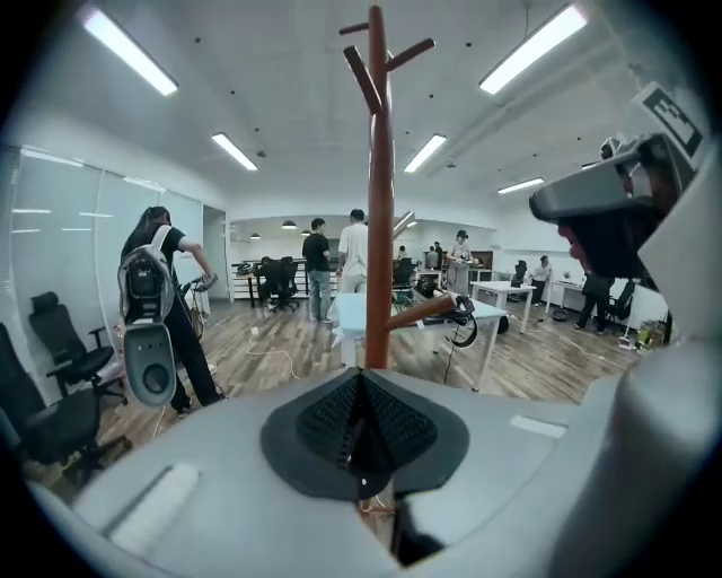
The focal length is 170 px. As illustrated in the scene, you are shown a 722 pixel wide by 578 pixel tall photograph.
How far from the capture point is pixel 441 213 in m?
4.275

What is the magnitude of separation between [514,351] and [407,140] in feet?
14.153

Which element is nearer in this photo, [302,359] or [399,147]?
[302,359]

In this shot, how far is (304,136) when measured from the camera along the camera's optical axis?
2.712 meters

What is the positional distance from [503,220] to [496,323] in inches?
215.37

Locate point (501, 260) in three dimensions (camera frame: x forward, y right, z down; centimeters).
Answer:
(473.0, 467.3, -91.0)

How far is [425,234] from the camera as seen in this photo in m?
4.590

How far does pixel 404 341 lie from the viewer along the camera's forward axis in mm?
2203

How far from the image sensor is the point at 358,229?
203.5 cm

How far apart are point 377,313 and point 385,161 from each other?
0.585ft

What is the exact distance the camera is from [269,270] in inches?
130.14

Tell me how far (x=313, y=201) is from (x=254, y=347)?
348.8 cm

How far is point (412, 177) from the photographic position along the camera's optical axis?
154.74 inches

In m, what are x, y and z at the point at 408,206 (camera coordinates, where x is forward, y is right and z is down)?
(4.125, 1.237, -2.132)

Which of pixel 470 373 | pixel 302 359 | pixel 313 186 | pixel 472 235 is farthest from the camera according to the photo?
pixel 472 235

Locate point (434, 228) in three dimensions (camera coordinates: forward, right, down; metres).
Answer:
(4.568, 2.120, -1.706)

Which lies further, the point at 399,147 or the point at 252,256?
the point at 252,256

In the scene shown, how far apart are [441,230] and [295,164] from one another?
434.7cm

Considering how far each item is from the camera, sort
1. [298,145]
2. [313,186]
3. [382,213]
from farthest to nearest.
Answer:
[313,186], [298,145], [382,213]

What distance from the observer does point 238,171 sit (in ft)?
10.433

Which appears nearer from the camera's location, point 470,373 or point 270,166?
point 470,373

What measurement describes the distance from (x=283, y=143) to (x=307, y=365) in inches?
168.25

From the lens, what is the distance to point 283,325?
109.19 inches
